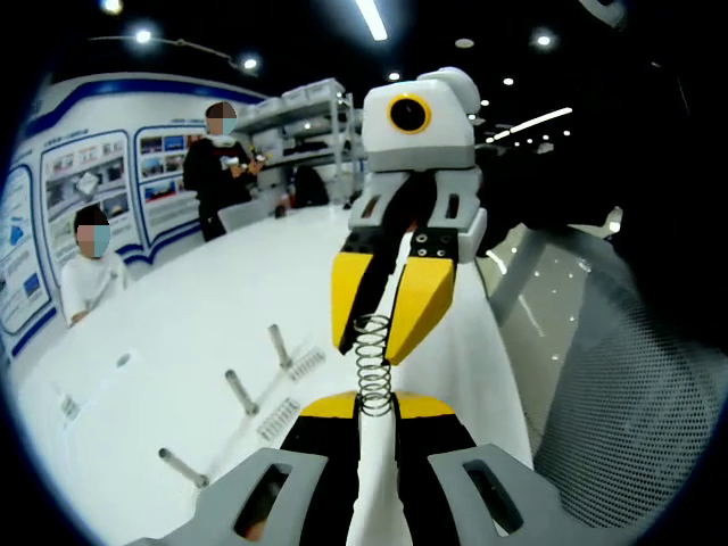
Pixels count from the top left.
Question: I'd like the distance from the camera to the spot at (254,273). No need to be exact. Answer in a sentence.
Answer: The spot at (254,273) appears at a camera distance of 22 in.

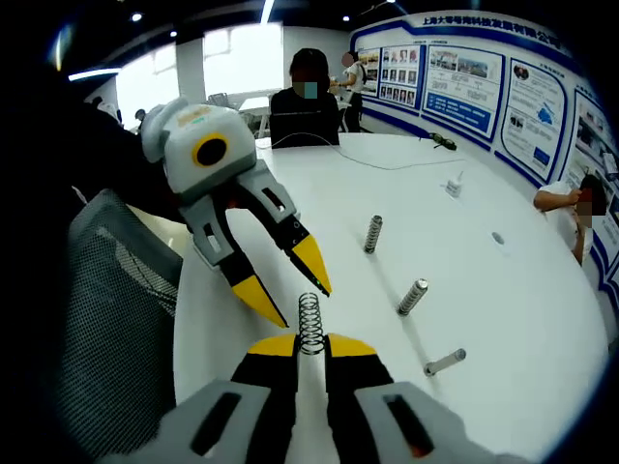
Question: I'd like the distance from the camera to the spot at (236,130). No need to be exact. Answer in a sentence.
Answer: The spot at (236,130) appears at a camera distance of 5 in.

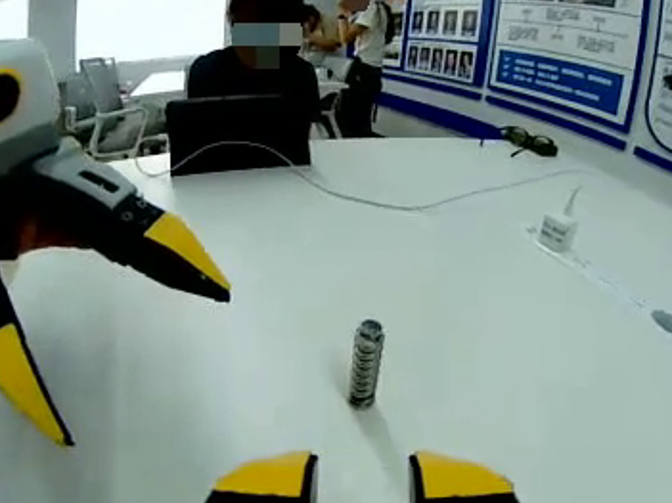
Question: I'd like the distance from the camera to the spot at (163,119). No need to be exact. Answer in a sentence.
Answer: The spot at (163,119) appears at a camera distance of 78 in.

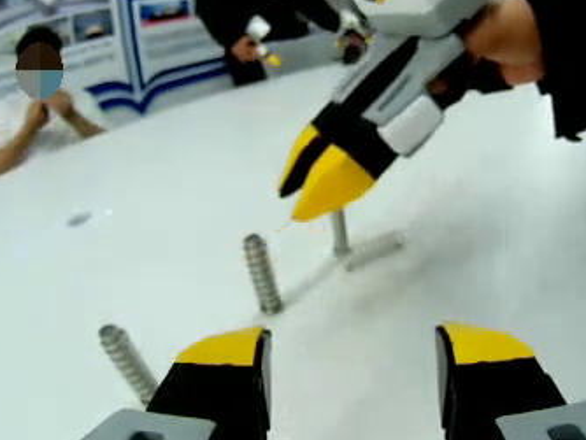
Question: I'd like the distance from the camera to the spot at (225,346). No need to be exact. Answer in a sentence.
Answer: The spot at (225,346) appears at a camera distance of 4 in.

